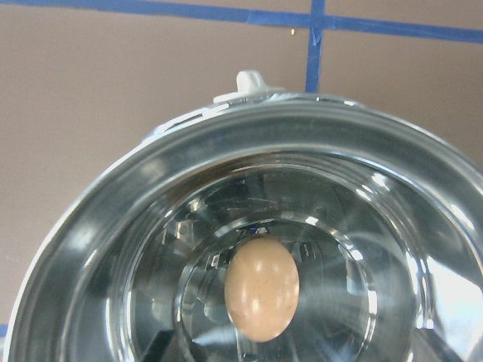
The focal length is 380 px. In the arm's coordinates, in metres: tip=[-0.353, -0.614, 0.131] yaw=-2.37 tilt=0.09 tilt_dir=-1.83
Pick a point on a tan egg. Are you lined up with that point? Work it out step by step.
Tan egg: pixel (262, 286)
Where the gripper would land: (279, 299)
Gap right in the picture: about -0.009 m
Gap up in the picture: about 0.008 m
Picture right, in the arm's axes = (cos(yaw), sin(yaw)) = (cos(-2.37), sin(-2.37)) = (-0.717, -0.697)
Picture up, in the arm's axes = (-sin(yaw), cos(yaw)) = (0.697, -0.717)
Move = gap right * picture right + gap up * picture up = -0.009 * (-0.717, -0.697) + 0.008 * (0.697, -0.717) = (0.012, 0.001) m
Target = tip + move = (-0.353, -0.614) + (0.012, 0.001) = (-0.341, -0.613) m
Distance to move = sqrt(0.012^2 + 0.001^2) = 0.012 m
Lined up (within 0.02 m)? 0.012 < 0.02, so yes
